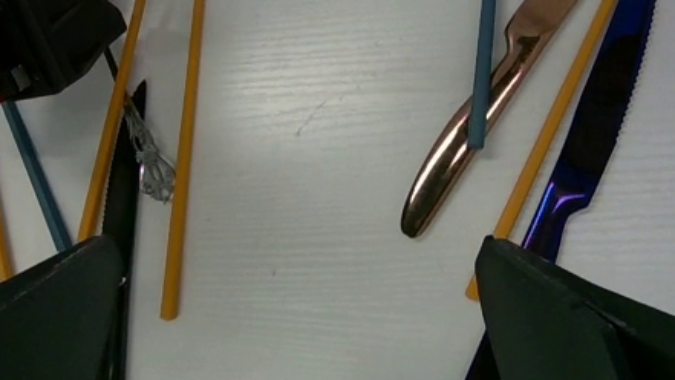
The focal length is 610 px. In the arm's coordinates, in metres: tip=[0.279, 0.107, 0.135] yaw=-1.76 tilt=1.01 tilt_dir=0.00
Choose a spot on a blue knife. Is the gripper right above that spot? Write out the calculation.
Blue knife: pixel (597, 92)
Where the gripper would land: (382, 247)
Gap right in the picture ≈ 0.093 m
Gap up in the picture ≈ 0.065 m
Picture right, in the arm's axes = (cos(yaw), sin(yaw)) = (cos(-1.76), sin(-1.76)) = (-0.188, -0.982)
Picture up, in the arm's axes = (-sin(yaw), cos(yaw)) = (0.982, -0.188)
Move = gap right · picture right + gap up · picture up = 0.093 · (-0.188, -0.982) + 0.065 · (0.982, -0.188) = (0.046, -0.104) m
Target = tip + move = (0.279, 0.107) + (0.046, -0.104) = (0.325, 0.003) m
Distance to move = √(0.046² + (-0.104)²) = 0.114 m
Lined up (within 0.02 m)? 0.114 ≥ 0.02, so no
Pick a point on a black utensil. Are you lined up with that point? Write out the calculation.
Black utensil: pixel (121, 207)
Where the gripper would land: (382, 247)
Gap right in the picture ≈ -0.137 m
Gap up in the picture ≈ 0.021 m
Picture right, in the arm's axes = (cos(yaw), sin(yaw)) = (cos(-1.76), sin(-1.76)) = (-0.188, -0.982)
Picture up, in the arm's axes = (-sin(yaw), cos(yaw)) = (0.982, -0.188)
Move = gap right · picture right + gap up · picture up = -0.137 · (-0.188, -0.982) + 0.021 · (0.982, -0.188) = (0.046, 0.131) m
Target = tip + move = (0.279, 0.107) + (0.046, 0.131) = (0.325, 0.238) m
Distance to move = √(0.046² + 0.131²) = 0.139 m
Lined up (within 0.02 m)? 0.139 ≥ 0.02, so no
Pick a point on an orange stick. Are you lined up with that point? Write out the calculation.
Orange stick: pixel (567, 92)
Where the gripper would land: (382, 247)
Gap right in the picture ≈ 0.081 m
Gap up in the picture ≈ 0.065 m
Picture right, in the arm's axes = (cos(yaw), sin(yaw)) = (cos(-1.76), sin(-1.76)) = (-0.188, -0.982)
Picture up, in the arm's axes = (-sin(yaw), cos(yaw)) = (0.982, -0.188)
Move = gap right · picture right + gap up · picture up = 0.081 · (-0.188, -0.982) + 0.065 · (0.982, -0.188) = (0.049, -0.092) m
Target = tip + move = (0.279, 0.107) + (0.049, -0.092) = (0.328, 0.015) m
Distance to move = √(0.049² + (-0.092)²) = 0.104 m
Lined up (within 0.02 m)? 0.104 ≥ 0.02, so no
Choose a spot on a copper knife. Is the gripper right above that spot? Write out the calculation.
Copper knife: pixel (528, 31)
Where the gripper would land: (382, 247)
Gap right in the picture ≈ 0.068 m
Gap up in the picture ≈ 0.093 m
Picture right, in the arm's axes = (cos(yaw), sin(yaw)) = (cos(-1.76), sin(-1.76)) = (-0.188, -0.982)
Picture up, in the arm's axes = (-sin(yaw), cos(yaw)) = (0.982, -0.188)
Move = gap right · picture right + gap up · picture up = 0.068 · (-0.188, -0.982) + 0.093 · (0.982, -0.188) = (0.079, -0.084) m
Target = tip + move = (0.279, 0.107) + (0.079, -0.084) = (0.358, 0.023) m
Distance to move = √(0.079² + (-0.084)²) = 0.115 m
Lined up (within 0.02 m)? 0.115 ≥ 0.02, so no
